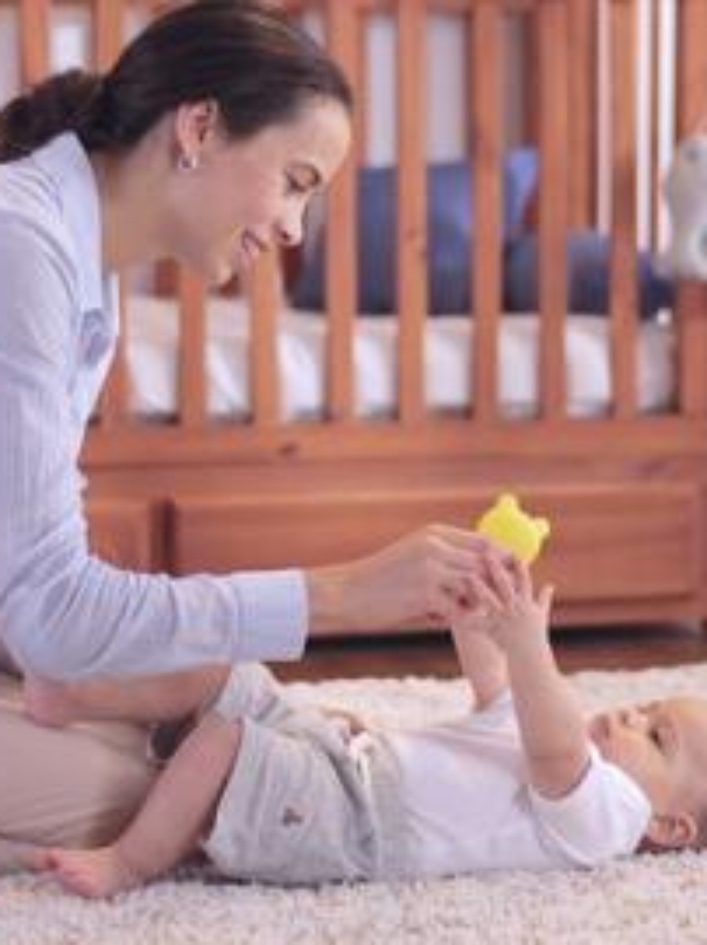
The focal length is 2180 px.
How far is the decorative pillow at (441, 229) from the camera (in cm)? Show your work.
Edge pixels: (311, 229), (524, 229)
Real size ≈ 31.9 cm
Apparent size = 524 − 311 = 213 px
Depth = focal length × real size ÷ apparent size = 2180 × 31.9 ÷ 213 = 326.5 cm
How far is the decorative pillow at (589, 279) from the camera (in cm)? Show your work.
Edge pixels: (503, 277), (674, 285)
Real size ≈ 23.2 cm
Apparent size = √((674 − 503)² + (285 − 277)²) = 171 px
Depth = focal length × real size ÷ apparent size = 2180 × 23.2 ÷ 171 = 295.8 cm
